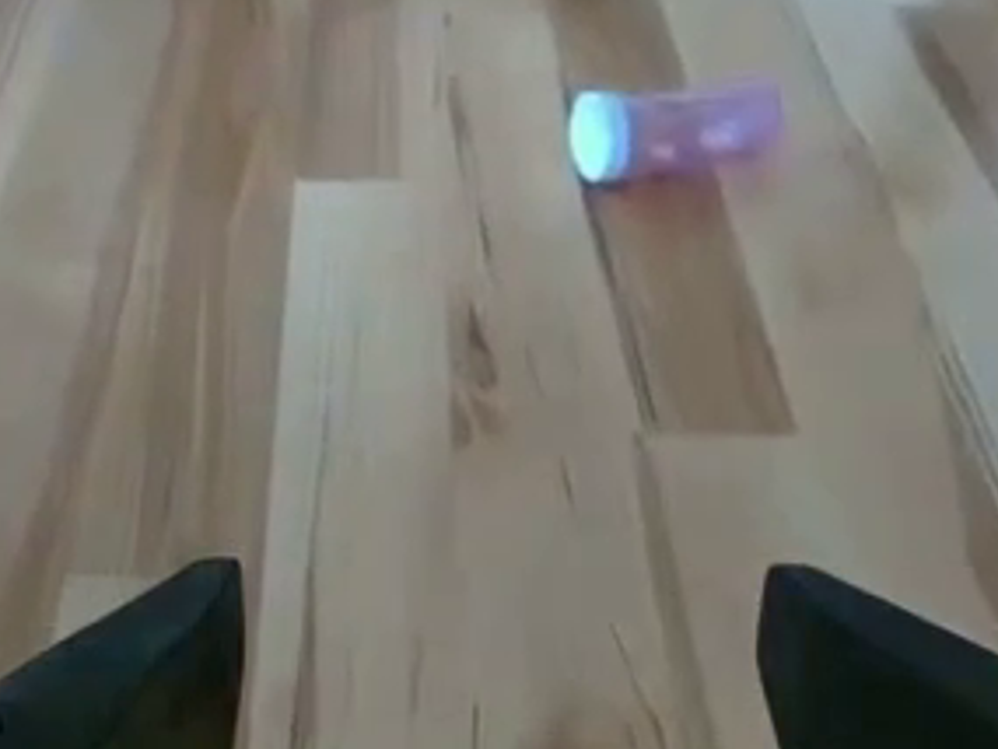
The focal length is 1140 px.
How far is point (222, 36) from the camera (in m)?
0.399
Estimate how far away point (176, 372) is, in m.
0.293
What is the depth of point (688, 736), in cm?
23.1
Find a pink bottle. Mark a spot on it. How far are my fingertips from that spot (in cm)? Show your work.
Where the fingertips would meet: pixel (525, 620), depth ≈ 11.0 cm
Pink bottle: pixel (642, 134), depth ≈ 34.0 cm
Ahead = object depth - fingertip depth = 34.0 - 11.0 = 23.0 cm
Right of the fingertips ≈ 5.6 cm
Down from the fingertips ≈ -10.5 cm
Distance = √(ahead² + right² + down²) = √(23.0² + 5.6² + (-10.5)²) = 25.9 cm
